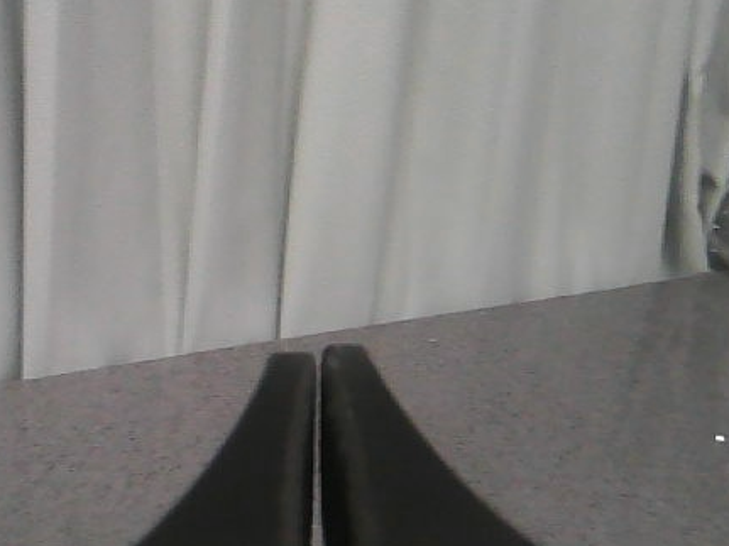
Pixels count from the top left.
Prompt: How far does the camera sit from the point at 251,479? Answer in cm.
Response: about 8.5 cm

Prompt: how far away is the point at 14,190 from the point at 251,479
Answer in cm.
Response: about 62.1 cm

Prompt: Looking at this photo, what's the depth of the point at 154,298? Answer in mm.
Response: about 741 mm

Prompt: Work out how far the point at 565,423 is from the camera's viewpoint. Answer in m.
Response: about 0.704 m

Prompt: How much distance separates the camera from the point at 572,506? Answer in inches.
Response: about 23.9 in

